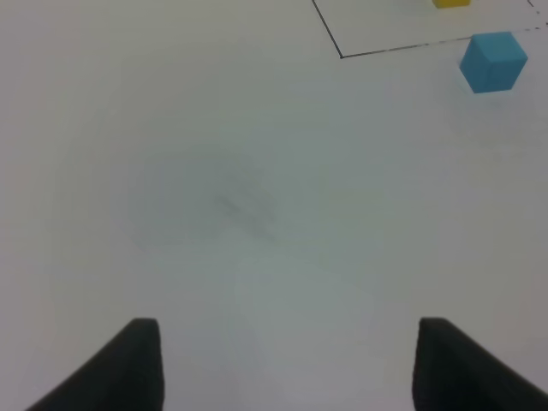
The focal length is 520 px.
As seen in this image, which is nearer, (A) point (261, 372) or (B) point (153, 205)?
(A) point (261, 372)

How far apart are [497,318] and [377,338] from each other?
90 mm

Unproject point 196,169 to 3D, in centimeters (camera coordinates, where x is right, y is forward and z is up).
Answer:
(-6.6, 44.8, 2.9)

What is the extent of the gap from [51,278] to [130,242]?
0.061 metres

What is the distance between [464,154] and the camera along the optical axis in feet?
1.517

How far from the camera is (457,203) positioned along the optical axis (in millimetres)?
433

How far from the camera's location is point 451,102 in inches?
19.59

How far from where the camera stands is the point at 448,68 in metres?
0.524

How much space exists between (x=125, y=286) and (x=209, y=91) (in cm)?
21.0

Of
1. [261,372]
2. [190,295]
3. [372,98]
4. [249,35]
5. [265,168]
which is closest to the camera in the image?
[261,372]

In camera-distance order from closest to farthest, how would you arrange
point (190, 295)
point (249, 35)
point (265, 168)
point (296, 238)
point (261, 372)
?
point (261, 372) → point (190, 295) → point (296, 238) → point (265, 168) → point (249, 35)

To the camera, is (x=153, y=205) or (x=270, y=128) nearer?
(x=153, y=205)

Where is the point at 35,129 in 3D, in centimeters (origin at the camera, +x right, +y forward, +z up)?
(-21.2, 46.9, 6.5)

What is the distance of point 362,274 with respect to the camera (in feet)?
1.295

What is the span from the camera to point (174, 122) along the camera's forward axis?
18.79 inches

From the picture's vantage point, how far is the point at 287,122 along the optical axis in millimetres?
480

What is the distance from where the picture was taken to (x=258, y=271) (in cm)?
39.4

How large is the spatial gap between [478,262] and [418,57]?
0.764 feet

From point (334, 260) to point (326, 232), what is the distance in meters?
0.026

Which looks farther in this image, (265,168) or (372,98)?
(372,98)

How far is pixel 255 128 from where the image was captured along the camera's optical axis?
0.476 m

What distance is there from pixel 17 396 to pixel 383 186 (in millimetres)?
311

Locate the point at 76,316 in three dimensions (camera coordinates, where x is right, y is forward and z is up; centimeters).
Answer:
(-13.9, 37.2, -8.0)
